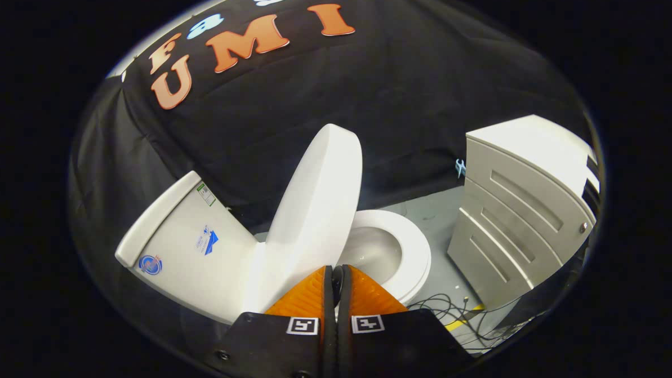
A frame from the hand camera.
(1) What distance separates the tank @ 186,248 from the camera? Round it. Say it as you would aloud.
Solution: Twenty-nine centimetres
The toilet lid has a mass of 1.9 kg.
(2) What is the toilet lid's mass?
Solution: 1.9 kg
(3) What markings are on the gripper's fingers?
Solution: Each finger has a square black-and-white fiducial-style tag.
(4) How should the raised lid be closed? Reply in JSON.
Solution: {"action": "lower the lid", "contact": "upper edge of the lid", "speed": "slow", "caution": "do not let it slam"}
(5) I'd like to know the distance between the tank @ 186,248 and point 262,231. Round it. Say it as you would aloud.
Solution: One hundred one centimetres
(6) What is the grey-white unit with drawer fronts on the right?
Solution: A small drawer cabinet
